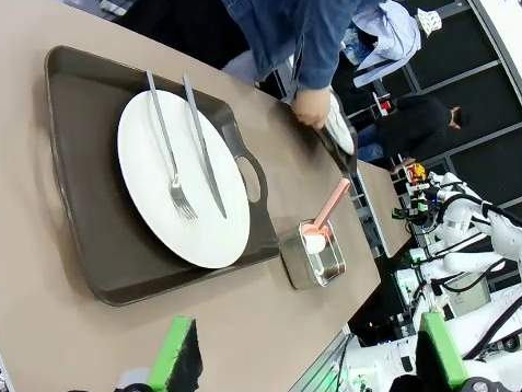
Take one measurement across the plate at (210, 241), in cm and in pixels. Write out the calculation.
Actual size ≈ 25.1 cm
Edges: (138, 95), (229, 264)
Size in the image = √((229 - 138)² + (264 - 95)²) = 192 px
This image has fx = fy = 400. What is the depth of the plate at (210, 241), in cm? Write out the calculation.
Distance from the camera = focal length × actual size / size in the image = 400 × 25.1 / 192 = 52.3 cm
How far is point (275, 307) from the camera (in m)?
0.636
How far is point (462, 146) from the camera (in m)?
4.794
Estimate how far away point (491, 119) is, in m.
4.612
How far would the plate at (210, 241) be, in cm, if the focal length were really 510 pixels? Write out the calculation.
Distance from the camera = focal length × actual size / size in the image = 510 × 25.1 / 192 = 66.7 cm
